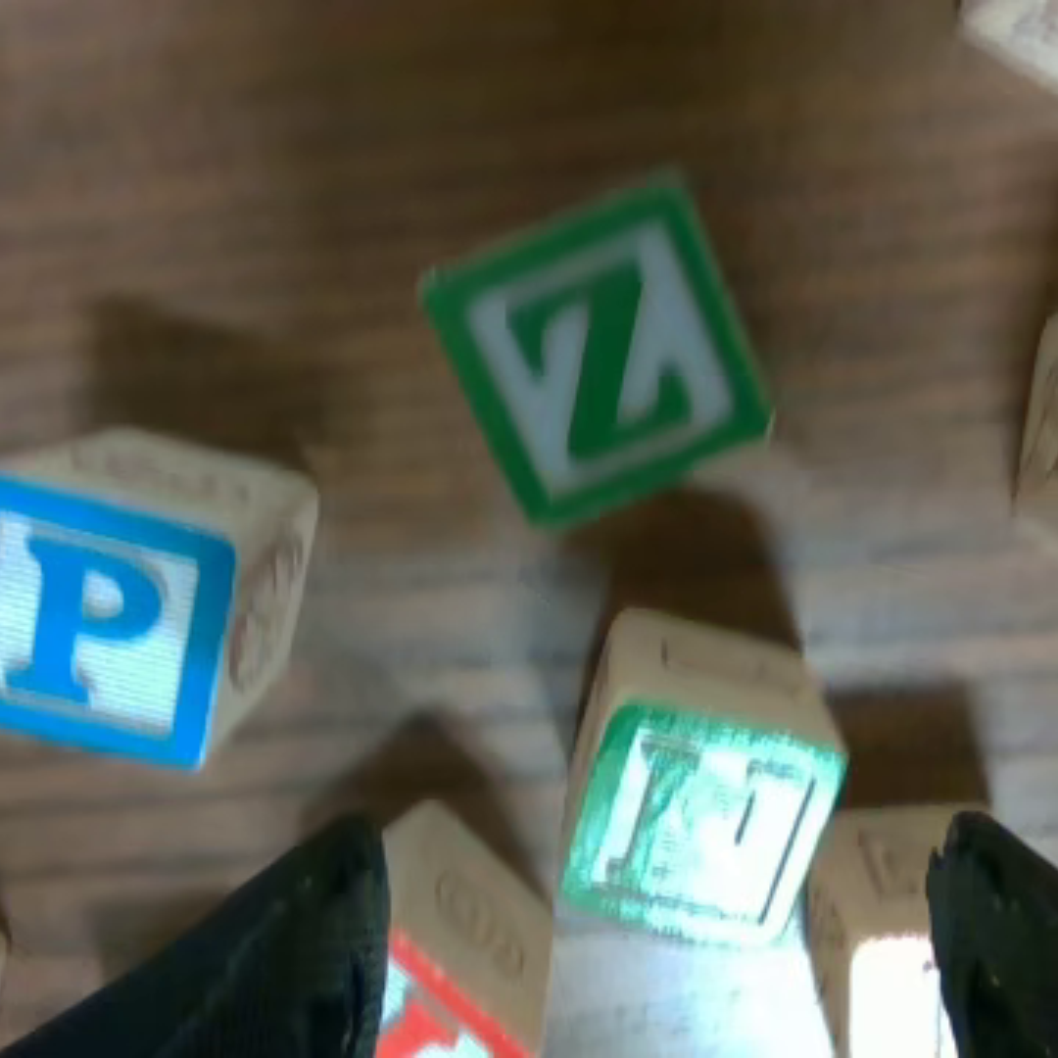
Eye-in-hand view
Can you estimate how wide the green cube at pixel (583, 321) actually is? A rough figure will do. 3 cm
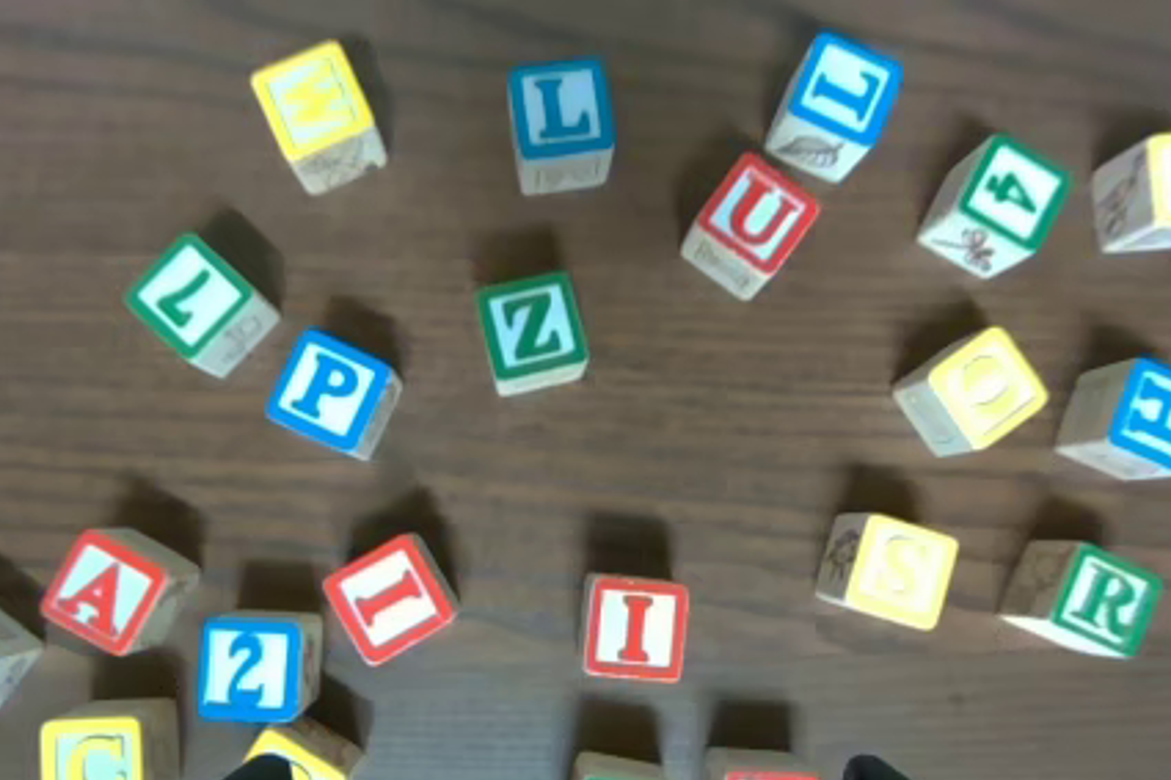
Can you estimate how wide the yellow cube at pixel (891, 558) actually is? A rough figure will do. 4 cm
